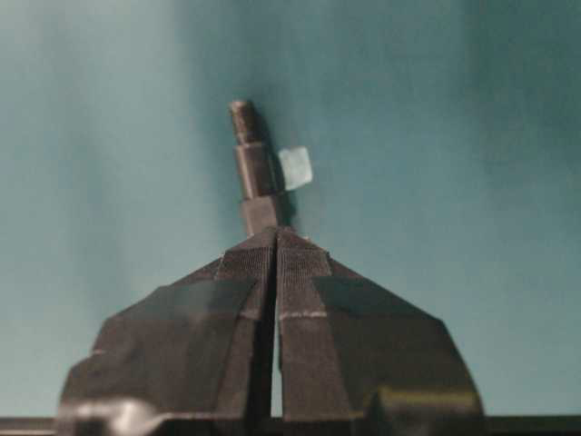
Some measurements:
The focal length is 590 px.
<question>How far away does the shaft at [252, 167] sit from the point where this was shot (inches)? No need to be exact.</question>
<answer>9</answer>
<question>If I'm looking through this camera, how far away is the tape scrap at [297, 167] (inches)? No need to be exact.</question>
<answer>10</answer>
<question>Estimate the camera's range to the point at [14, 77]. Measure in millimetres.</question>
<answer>249</answer>
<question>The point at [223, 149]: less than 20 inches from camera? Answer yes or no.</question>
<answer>yes</answer>
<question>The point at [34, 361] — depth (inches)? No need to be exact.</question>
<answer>11</answer>
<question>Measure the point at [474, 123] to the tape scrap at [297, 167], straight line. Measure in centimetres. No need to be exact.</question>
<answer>7</answer>
